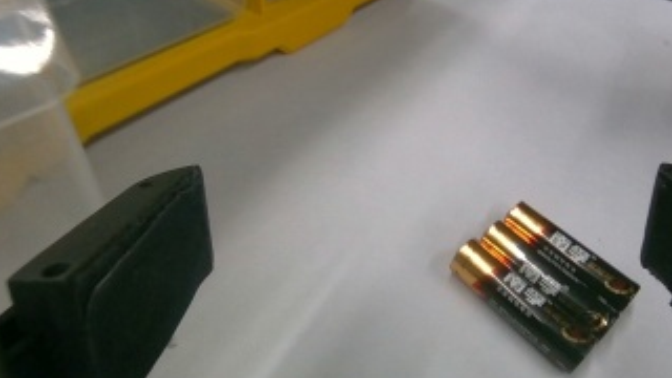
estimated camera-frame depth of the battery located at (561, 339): 13.9 centimeters
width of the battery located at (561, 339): 1.4 centimeters
